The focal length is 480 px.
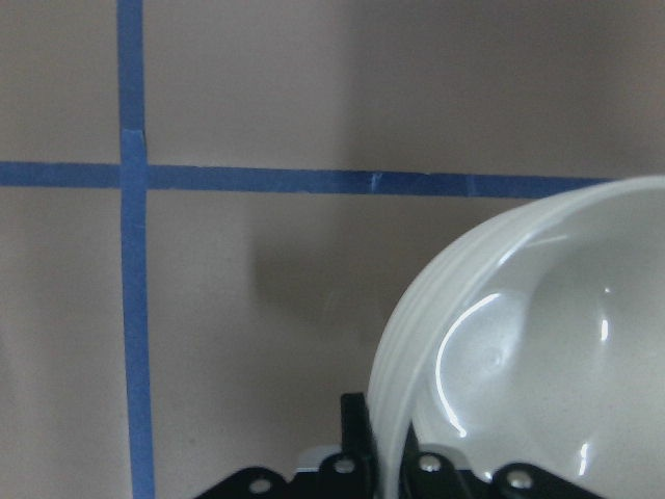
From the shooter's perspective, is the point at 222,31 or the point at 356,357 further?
the point at 356,357

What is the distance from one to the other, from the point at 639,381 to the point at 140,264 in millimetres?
212

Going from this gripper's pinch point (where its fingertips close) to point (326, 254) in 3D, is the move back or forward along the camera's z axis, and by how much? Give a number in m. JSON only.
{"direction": "forward", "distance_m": 0.048}

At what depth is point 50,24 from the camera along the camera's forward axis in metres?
0.186

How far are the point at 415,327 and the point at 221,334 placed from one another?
99 mm

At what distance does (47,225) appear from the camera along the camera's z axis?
197 millimetres

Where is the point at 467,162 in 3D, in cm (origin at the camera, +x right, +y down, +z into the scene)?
(5.7, -3.8, 20.7)

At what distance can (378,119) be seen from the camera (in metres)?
0.202

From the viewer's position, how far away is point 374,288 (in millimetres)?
213

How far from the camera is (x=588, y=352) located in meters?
0.205

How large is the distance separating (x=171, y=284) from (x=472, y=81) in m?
0.153

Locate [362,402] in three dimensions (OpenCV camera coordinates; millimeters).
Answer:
(8, 47, 150)

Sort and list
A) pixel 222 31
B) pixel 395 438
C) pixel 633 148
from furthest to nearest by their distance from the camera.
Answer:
pixel 633 148, pixel 222 31, pixel 395 438

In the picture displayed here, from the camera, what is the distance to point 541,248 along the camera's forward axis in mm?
193

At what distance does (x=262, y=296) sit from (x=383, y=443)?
98 millimetres

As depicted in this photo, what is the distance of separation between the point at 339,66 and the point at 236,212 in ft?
0.242

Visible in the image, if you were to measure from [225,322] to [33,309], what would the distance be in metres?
0.080

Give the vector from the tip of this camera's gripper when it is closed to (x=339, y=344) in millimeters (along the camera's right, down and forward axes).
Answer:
(-11, -16, 56)

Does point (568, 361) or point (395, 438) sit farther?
point (568, 361)

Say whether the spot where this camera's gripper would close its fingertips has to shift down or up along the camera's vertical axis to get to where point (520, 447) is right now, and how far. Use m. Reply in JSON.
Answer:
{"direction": "down", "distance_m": 0.027}

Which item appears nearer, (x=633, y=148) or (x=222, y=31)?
(x=222, y=31)

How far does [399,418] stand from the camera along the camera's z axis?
0.129m

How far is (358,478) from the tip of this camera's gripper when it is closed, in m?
0.053

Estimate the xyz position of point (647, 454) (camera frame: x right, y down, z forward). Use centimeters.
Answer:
(12.5, 8.1, 19.1)

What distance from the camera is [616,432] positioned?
199 mm

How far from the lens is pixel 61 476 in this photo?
0.705ft

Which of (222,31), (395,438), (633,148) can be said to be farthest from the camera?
(633,148)
